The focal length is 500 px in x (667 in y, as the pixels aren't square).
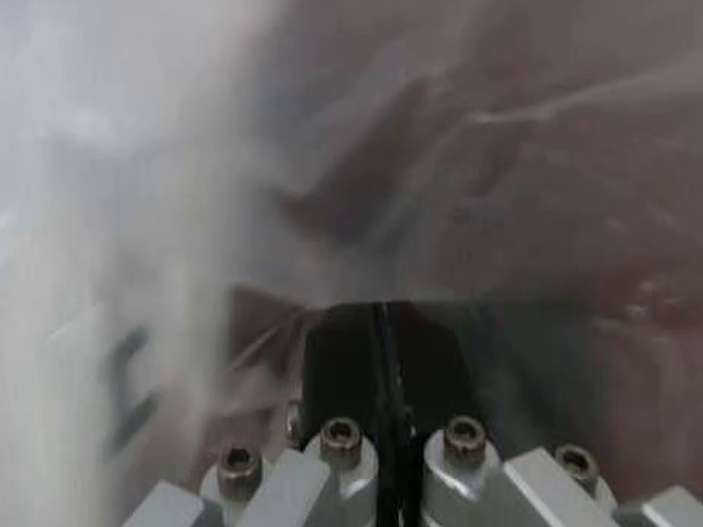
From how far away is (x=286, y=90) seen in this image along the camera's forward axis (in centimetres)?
16.1

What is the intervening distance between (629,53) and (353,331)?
102mm

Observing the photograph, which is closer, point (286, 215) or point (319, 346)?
point (319, 346)

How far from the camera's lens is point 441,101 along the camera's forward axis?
0.155 meters

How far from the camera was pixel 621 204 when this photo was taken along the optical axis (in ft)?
0.518

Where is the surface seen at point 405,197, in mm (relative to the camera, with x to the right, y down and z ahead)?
(17, -15, 160)

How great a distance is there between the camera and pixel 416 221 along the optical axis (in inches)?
6.35

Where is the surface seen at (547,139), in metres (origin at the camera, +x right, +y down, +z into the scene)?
(0.059, -0.028, 0.157)

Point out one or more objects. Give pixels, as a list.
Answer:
- garbage bag [68, 244]

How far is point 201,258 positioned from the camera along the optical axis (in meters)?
0.168

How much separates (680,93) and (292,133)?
0.375 ft

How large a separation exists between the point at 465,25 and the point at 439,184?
0.116ft

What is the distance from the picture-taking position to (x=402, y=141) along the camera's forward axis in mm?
157

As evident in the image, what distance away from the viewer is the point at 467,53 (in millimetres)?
155

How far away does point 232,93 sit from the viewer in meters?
0.162
